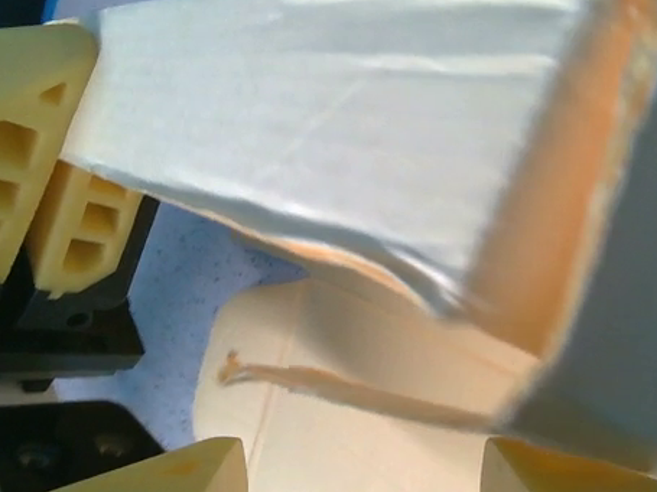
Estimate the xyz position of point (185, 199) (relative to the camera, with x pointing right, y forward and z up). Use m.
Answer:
(-0.021, 0.084, 0.007)

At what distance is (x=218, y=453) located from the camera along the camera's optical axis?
8.3cm

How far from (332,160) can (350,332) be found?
0.14 metres

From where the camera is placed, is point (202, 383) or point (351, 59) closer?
point (351, 59)

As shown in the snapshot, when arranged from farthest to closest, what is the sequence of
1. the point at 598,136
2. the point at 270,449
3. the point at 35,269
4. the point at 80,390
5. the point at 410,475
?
the point at 80,390, the point at 270,449, the point at 410,475, the point at 35,269, the point at 598,136

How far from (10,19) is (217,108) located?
702 millimetres

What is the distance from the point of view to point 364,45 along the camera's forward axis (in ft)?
0.20

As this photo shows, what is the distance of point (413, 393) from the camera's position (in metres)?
0.17

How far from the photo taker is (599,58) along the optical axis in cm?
4.6

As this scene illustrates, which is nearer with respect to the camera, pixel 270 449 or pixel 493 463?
pixel 493 463

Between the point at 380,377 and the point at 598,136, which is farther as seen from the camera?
the point at 380,377

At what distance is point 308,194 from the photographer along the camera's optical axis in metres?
0.06

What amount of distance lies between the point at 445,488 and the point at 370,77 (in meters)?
0.14

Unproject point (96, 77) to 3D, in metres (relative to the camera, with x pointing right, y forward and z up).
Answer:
(-0.052, 0.130, 0.038)

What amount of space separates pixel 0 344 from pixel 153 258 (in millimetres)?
174

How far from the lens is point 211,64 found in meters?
0.09

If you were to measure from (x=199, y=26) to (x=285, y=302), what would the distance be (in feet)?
0.49

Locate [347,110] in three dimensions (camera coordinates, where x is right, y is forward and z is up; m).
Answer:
(0.002, 0.061, 0.015)

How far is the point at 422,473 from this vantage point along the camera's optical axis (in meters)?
0.17

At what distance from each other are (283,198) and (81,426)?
110 millimetres

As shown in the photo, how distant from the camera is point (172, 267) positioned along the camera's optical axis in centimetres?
30.8

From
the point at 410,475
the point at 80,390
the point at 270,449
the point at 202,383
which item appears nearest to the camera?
the point at 410,475

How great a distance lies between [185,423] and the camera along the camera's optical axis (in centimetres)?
27.5
